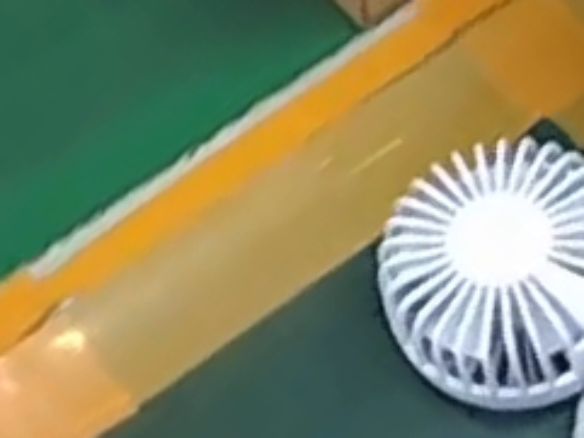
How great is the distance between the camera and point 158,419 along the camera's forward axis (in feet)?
1.666

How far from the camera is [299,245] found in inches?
20.89

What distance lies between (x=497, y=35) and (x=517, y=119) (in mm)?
38

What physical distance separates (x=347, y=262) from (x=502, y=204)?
64mm

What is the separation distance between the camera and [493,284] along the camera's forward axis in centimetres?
47.3

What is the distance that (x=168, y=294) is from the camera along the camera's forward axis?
52.4cm

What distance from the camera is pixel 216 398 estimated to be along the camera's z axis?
1.669ft

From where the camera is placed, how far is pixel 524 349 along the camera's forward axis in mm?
475

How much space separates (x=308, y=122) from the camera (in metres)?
0.555

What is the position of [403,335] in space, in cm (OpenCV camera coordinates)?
(3.8, 3.9, 49.9)

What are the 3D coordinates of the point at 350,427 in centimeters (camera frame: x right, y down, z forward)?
(2.0, 7.1, 50.2)

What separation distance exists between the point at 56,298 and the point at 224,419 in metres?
0.074

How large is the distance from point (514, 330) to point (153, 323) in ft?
0.422

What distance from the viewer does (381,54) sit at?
1.871ft

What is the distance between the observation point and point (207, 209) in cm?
53.8

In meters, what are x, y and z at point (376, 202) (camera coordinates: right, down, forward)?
(0.031, -0.006, 0.539)

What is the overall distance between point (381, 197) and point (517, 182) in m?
0.066
